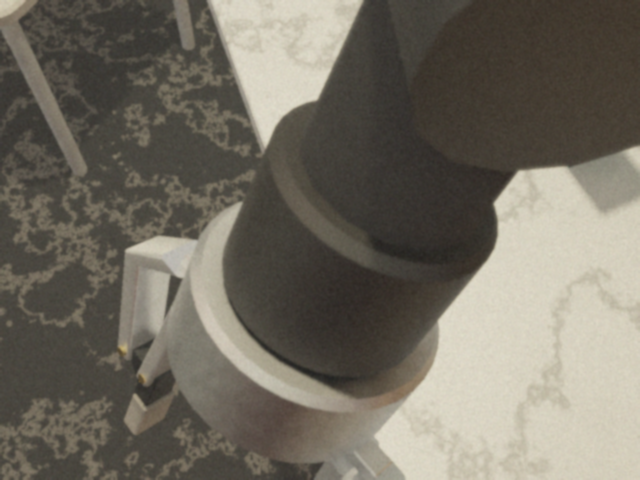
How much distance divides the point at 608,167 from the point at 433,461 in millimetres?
323

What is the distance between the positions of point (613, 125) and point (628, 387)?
1.703 feet

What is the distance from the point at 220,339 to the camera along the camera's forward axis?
0.670 feet

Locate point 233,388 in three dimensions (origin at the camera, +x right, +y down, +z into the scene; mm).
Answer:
(-24, 41, 208)

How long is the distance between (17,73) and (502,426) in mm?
1401

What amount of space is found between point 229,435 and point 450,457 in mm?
397

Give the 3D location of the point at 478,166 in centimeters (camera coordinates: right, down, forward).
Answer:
(3.3, -1.5, 15.6)

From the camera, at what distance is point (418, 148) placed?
6.21 inches

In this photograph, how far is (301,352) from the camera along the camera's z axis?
0.654 feet

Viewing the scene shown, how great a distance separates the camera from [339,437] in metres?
0.218

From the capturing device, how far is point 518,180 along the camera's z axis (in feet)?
2.275

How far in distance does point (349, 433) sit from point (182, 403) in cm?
115.5

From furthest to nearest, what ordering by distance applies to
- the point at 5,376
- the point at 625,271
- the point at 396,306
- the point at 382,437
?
the point at 5,376 > the point at 625,271 > the point at 382,437 > the point at 396,306

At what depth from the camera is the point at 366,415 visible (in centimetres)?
21.1

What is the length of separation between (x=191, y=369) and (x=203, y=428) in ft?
3.721

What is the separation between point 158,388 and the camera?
0.317 m

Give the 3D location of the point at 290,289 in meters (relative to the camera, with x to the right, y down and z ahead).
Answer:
(-0.007, 0.012, 0.187)

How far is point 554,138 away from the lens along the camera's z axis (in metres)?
0.149

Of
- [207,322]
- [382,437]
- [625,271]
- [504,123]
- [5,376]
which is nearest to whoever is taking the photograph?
[504,123]

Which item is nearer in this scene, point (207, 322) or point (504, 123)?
point (504, 123)

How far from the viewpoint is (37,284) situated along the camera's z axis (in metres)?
1.414

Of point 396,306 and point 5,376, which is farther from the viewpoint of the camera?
point 5,376

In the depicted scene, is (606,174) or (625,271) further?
(606,174)
